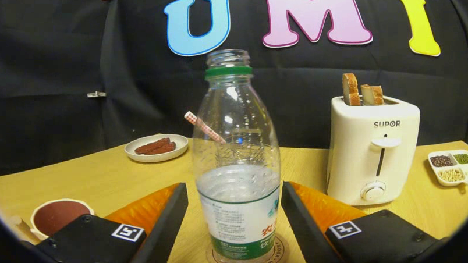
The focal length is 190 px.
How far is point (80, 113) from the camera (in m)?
0.81
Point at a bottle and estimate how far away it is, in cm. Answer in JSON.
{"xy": [236, 147], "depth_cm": 11.3}
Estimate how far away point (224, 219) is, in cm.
11.1
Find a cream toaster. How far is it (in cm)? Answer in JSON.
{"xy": [373, 130], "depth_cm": 18.0}
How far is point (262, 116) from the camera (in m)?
0.12
